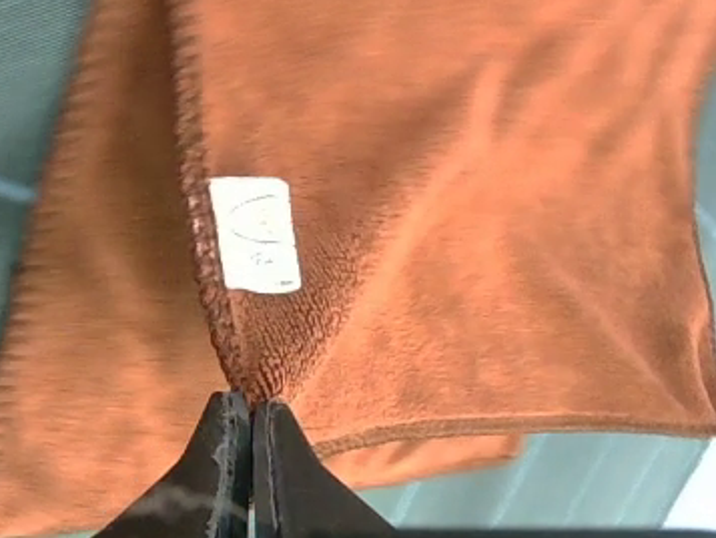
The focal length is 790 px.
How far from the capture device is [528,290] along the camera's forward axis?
0.300 m

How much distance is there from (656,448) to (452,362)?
1.270 ft

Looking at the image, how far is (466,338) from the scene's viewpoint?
277 mm

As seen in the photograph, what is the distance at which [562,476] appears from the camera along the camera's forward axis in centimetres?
47.7

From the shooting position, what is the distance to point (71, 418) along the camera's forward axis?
0.639 ft

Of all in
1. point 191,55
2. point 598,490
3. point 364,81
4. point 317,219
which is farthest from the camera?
point 598,490

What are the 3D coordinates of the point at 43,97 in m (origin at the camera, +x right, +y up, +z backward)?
(-0.067, 0.037, -0.165)

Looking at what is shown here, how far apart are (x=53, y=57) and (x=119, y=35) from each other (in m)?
0.015

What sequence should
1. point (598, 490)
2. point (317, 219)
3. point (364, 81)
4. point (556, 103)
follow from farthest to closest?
1. point (598, 490)
2. point (556, 103)
3. point (364, 81)
4. point (317, 219)

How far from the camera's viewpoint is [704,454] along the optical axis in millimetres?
707

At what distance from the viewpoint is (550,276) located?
30.8cm

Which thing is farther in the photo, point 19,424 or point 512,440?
point 512,440

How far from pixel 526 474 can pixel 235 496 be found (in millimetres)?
369

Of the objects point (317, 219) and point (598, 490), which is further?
point (598, 490)

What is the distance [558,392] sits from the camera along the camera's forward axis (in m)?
0.299

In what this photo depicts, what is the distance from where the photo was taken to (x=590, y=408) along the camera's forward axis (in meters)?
0.309

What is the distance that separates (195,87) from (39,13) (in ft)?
0.126

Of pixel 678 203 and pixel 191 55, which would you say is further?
pixel 678 203

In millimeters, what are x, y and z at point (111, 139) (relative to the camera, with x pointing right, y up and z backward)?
(-56, 29, -175)

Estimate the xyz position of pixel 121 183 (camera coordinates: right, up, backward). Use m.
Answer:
(-0.055, 0.020, -0.181)

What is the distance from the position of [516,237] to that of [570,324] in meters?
0.040

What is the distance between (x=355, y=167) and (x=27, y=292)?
9.6 cm

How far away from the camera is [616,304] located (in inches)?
12.72
